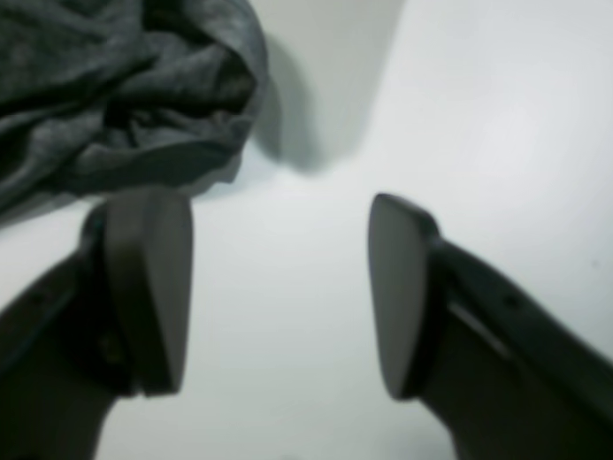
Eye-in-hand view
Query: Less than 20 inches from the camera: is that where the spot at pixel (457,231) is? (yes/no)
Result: yes
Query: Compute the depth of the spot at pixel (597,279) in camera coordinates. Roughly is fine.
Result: 10 inches.
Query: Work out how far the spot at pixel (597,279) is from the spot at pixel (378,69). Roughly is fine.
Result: Roughly 6 inches in a straight line.
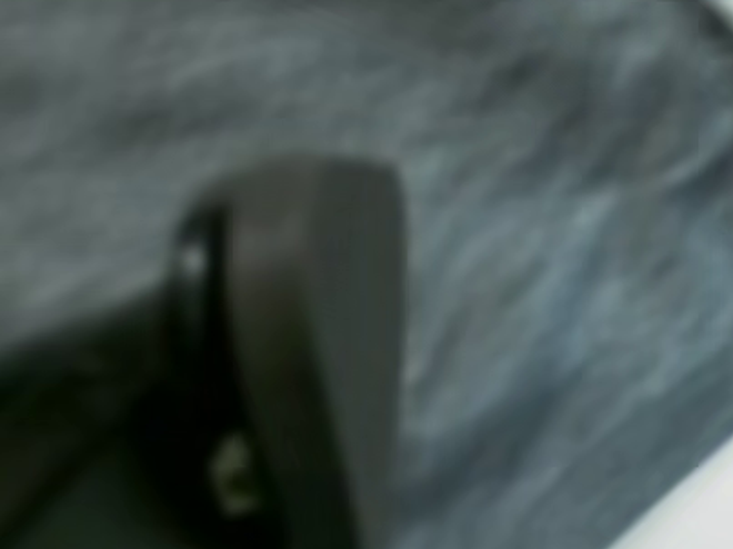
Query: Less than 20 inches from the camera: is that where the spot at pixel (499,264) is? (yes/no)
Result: yes
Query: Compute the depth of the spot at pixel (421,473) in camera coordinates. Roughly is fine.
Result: 8 inches.
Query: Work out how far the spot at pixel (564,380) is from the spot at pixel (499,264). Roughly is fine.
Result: Roughly 1 inch in a straight line.
